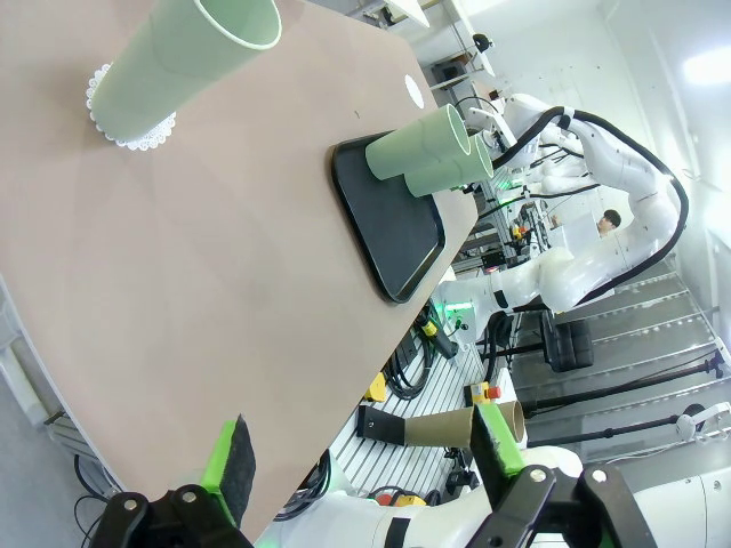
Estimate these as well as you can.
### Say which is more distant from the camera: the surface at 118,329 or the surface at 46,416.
the surface at 46,416

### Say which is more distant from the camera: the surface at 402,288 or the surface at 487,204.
the surface at 487,204

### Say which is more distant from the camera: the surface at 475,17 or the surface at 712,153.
the surface at 475,17

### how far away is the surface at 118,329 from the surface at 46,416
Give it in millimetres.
952 mm

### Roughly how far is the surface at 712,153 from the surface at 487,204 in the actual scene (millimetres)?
2367 mm

